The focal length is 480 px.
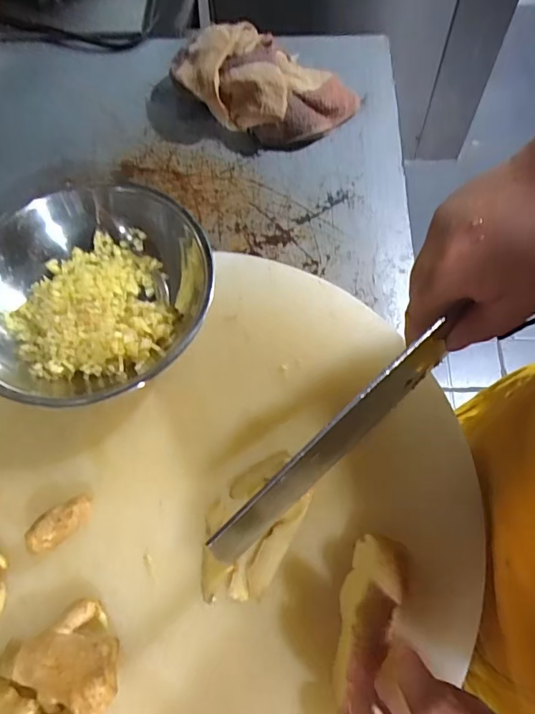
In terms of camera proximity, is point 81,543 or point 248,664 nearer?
point 248,664

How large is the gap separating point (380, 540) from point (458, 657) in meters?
0.084

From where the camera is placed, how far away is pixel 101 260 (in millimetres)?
415

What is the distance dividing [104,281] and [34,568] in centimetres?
22.1

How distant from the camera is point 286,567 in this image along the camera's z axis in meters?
0.311

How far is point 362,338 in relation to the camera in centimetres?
37.8

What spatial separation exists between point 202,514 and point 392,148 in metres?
0.439

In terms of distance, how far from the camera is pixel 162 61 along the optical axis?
1.941 ft

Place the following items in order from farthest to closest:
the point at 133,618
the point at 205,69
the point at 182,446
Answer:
the point at 205,69, the point at 182,446, the point at 133,618

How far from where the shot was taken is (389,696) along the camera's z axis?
251 mm

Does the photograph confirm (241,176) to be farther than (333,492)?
Yes

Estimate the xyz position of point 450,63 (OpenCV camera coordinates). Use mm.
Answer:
(497, -794, 1327)

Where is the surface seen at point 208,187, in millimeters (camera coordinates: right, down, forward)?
(-62, -180, 520)

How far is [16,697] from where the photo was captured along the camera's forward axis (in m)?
0.263

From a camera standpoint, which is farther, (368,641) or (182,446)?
(182,446)

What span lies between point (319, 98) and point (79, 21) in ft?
1.161

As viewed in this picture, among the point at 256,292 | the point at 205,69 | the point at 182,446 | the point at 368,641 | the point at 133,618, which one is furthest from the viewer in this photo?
the point at 205,69

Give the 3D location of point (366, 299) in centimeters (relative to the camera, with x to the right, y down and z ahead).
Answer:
(9.4, -5.4, 45.2)

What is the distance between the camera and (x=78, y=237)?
408 millimetres

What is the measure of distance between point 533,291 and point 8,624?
36.4cm

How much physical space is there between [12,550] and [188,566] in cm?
12.1

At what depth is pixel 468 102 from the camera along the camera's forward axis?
4.775ft

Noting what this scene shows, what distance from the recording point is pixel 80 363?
1.188 ft
